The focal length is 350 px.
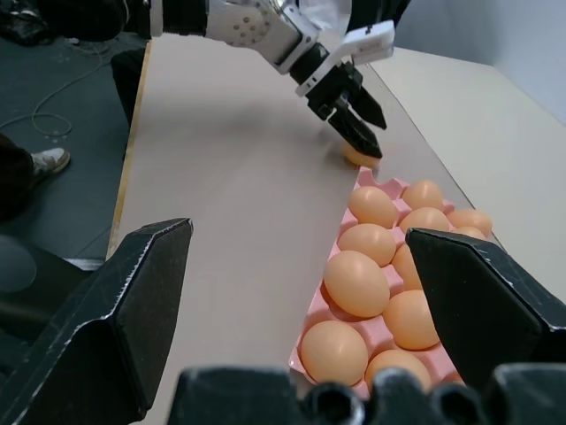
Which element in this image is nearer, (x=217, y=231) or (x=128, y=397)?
(x=128, y=397)

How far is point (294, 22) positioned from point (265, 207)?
0.190m

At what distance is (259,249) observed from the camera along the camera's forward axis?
11.66 inches

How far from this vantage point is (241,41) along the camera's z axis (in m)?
0.361

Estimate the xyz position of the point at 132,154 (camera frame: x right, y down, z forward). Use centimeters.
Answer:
(-14.5, -5.5, 34.0)

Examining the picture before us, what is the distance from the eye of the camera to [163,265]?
77 mm

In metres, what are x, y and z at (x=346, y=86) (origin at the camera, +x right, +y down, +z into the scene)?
(0.070, -0.132, 0.370)

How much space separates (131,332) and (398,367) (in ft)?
0.591

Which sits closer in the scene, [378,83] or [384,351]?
[384,351]

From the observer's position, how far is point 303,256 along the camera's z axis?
0.995 ft

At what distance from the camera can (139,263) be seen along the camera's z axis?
0.222 ft

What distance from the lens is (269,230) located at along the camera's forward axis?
31.3 centimetres

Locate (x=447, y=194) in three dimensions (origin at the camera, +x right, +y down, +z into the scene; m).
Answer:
(0.198, -0.019, 0.411)

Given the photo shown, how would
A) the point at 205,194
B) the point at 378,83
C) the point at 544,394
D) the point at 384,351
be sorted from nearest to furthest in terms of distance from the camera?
the point at 544,394, the point at 384,351, the point at 205,194, the point at 378,83

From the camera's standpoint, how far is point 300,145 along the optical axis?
1.364 feet

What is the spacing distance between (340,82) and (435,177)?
0.566 feet

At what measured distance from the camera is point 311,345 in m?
0.215

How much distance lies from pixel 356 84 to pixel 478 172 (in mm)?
222

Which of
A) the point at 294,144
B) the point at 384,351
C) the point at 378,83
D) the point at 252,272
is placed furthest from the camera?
the point at 378,83

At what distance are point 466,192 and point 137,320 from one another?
1.446 ft

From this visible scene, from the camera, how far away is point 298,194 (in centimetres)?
35.5

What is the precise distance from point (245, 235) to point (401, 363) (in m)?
0.156
